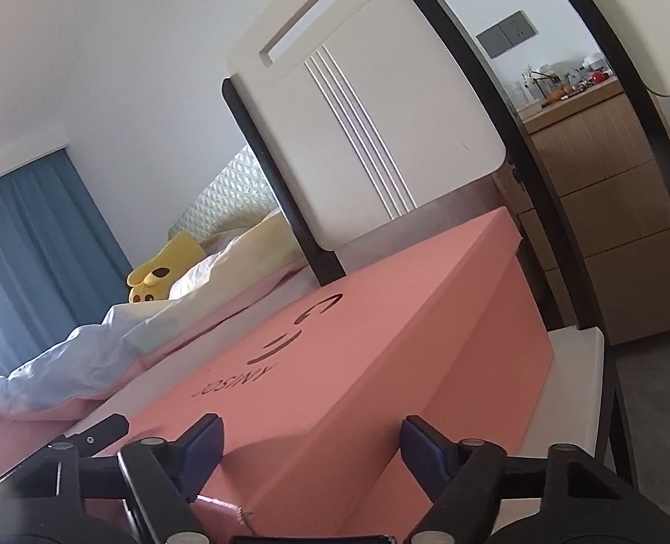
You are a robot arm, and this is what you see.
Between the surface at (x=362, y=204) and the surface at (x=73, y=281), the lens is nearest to the surface at (x=362, y=204).
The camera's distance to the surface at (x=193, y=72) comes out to 1.7 m.
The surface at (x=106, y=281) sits 2.7 m from the camera.
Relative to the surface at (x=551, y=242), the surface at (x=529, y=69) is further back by 0.6 m.
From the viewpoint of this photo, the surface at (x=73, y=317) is 2.5 m away.
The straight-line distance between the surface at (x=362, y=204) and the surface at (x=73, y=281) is 2.8 m.
